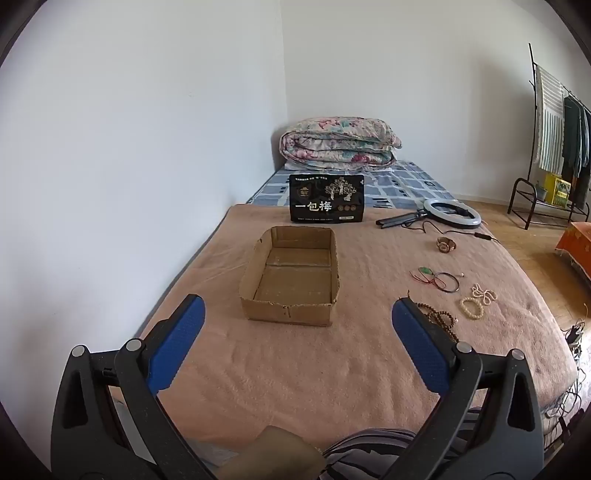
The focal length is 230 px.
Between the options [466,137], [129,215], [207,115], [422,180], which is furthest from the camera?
[466,137]

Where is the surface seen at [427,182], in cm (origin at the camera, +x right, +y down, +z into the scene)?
(75.5, -29.3, 114.5)

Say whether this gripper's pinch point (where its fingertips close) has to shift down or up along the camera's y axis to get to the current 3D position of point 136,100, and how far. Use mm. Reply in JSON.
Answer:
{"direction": "up", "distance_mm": 304}

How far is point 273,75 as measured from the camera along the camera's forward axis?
3.884ft

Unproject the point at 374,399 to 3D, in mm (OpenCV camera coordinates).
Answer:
(111, 237, 247)

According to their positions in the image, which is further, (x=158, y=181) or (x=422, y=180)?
(x=422, y=180)

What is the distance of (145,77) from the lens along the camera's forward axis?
31.8cm

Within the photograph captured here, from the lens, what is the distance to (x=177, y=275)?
1.697 feet

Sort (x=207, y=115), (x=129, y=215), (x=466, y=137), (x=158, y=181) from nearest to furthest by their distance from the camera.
(x=129, y=215), (x=158, y=181), (x=207, y=115), (x=466, y=137)

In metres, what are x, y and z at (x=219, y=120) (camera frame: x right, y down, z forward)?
(-0.261, -0.379, 0.670)

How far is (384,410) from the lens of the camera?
22.8 centimetres

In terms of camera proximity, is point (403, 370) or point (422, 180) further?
point (422, 180)

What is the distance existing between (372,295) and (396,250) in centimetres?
18.8

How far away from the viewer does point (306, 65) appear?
4.625 feet

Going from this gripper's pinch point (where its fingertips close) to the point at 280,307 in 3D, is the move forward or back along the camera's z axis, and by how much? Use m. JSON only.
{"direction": "forward", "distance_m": 0.223}

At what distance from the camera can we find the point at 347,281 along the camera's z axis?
47.7 centimetres

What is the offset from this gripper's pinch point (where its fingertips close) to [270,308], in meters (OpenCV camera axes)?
(-0.043, 0.089, 0.230)

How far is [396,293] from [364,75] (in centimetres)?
166.3

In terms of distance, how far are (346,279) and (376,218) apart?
323 millimetres

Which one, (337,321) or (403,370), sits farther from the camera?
(337,321)

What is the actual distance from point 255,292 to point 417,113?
1796 millimetres

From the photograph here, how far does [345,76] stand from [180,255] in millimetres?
1673

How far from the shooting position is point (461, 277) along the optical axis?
44.3 cm

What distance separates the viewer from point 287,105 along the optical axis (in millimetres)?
1590

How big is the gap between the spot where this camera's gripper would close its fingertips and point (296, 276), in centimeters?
37.1

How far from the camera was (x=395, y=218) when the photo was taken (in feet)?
2.242

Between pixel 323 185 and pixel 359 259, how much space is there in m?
0.262
